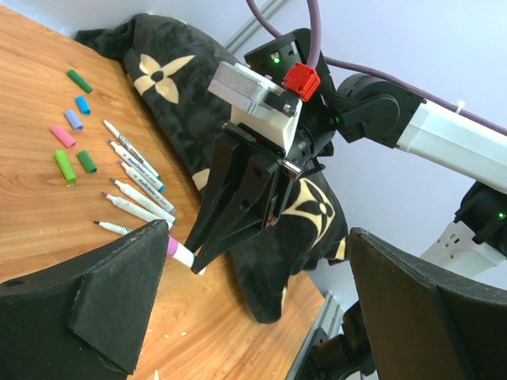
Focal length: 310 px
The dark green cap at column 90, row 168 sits 16 inches from the camera.
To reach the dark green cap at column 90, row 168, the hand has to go left.
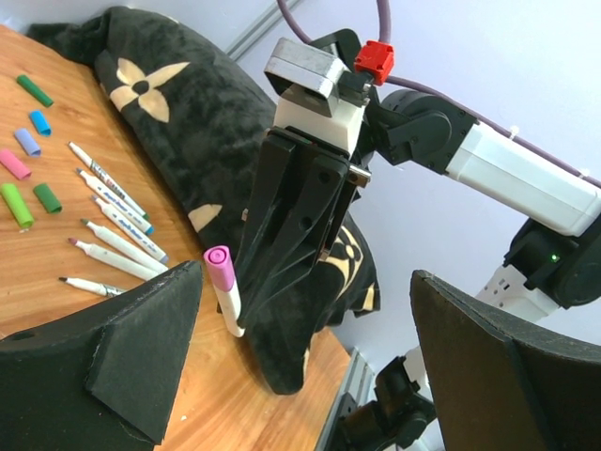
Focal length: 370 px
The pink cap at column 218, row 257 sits 7 inches from the camera.
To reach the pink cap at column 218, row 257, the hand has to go left.
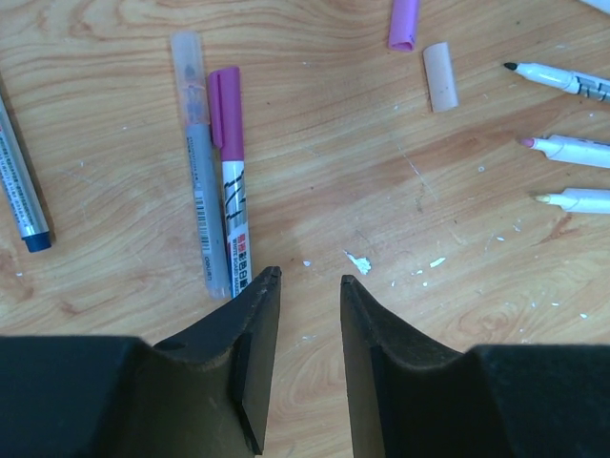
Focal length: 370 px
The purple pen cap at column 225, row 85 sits 6 inches from the camera.
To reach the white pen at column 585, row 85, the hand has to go right.
